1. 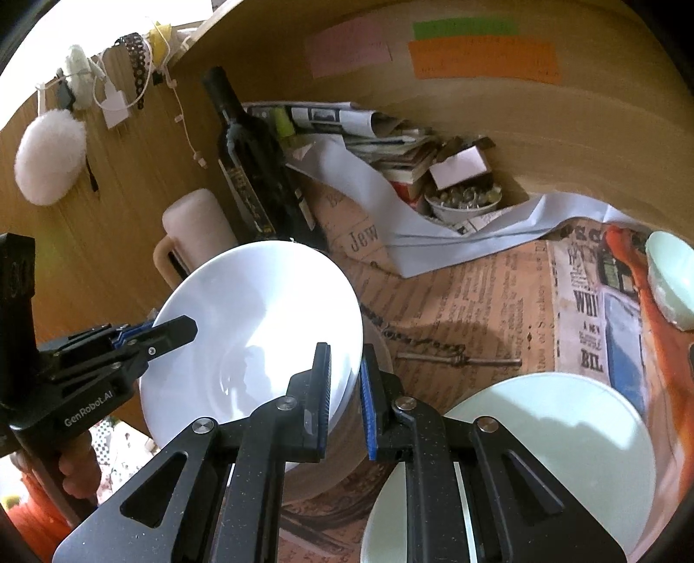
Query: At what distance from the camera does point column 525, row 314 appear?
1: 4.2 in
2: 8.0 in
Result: 2
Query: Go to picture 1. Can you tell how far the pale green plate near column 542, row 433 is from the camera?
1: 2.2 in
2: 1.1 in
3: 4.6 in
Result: 3
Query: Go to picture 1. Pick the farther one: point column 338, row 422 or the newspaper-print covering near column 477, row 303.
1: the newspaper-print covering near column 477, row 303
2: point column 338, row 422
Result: 1
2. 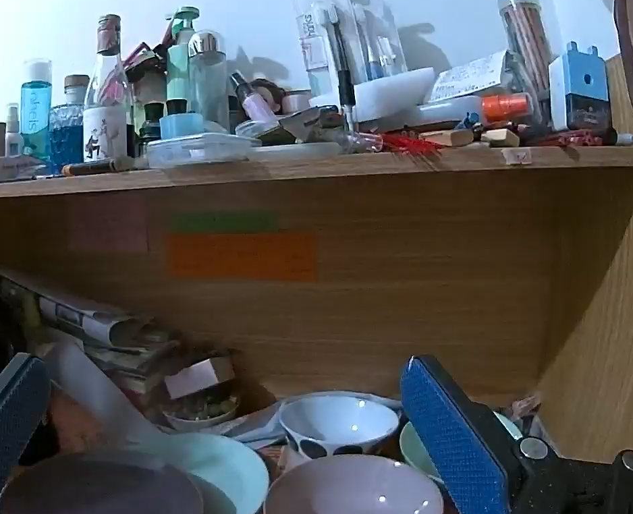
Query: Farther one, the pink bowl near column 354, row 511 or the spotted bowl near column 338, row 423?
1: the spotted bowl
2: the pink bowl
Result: 1
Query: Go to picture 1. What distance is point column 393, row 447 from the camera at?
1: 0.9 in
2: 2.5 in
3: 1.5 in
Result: 2
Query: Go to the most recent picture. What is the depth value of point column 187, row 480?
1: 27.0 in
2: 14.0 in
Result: 2
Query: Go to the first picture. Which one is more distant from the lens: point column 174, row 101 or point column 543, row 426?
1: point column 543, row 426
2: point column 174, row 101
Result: 2
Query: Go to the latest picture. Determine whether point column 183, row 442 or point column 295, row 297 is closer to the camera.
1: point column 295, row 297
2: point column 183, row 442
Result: 2
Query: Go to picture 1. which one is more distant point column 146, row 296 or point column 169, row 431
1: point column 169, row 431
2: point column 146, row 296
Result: 2
